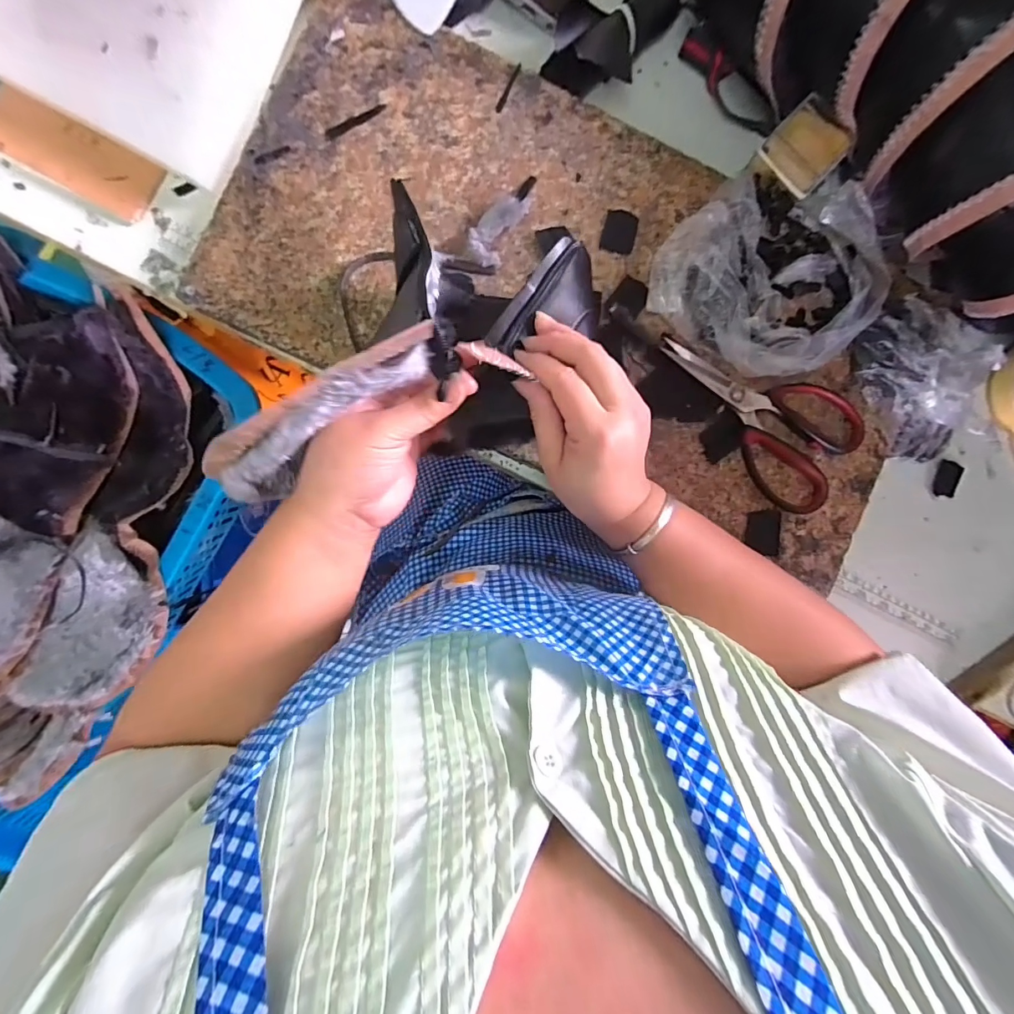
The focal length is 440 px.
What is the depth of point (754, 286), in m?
0.340
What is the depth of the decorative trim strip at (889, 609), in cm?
41.7
